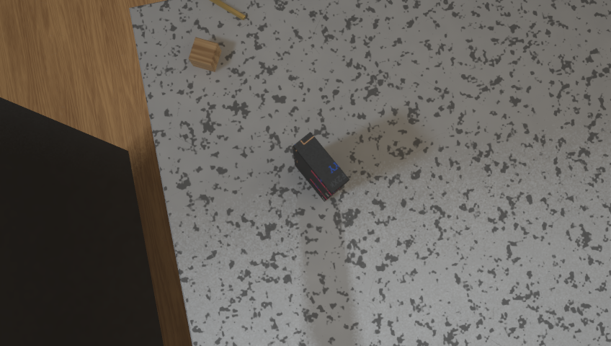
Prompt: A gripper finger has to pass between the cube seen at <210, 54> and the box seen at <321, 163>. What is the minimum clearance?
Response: roughly 16.0 cm

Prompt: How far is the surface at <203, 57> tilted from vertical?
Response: roughly 90 deg

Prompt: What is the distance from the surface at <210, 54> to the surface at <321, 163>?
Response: roughly 23.9 cm

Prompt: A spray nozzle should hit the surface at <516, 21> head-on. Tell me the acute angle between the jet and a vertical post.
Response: roughly 0 deg

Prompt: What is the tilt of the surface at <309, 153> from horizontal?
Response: roughly 0 deg

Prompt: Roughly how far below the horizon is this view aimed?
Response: roughly 84 deg

